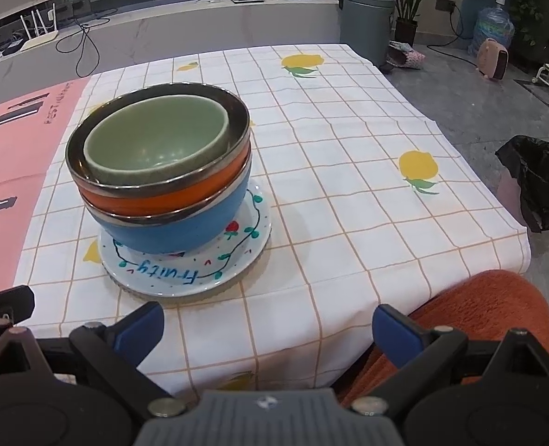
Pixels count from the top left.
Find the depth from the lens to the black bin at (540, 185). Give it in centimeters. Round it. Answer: ~64 cm
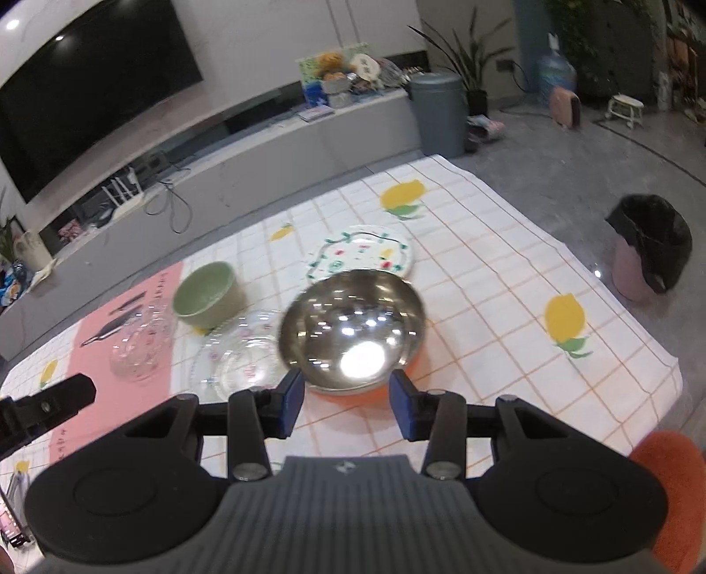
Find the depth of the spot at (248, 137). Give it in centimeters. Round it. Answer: ~146 cm
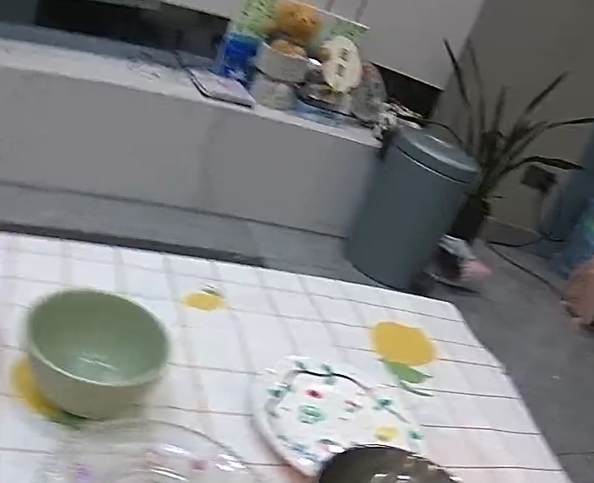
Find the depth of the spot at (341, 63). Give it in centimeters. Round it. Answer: ~175 cm
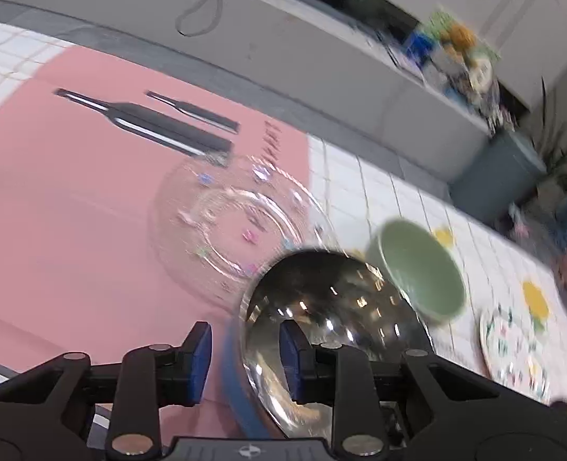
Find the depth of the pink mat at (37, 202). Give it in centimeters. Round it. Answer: ~22 cm
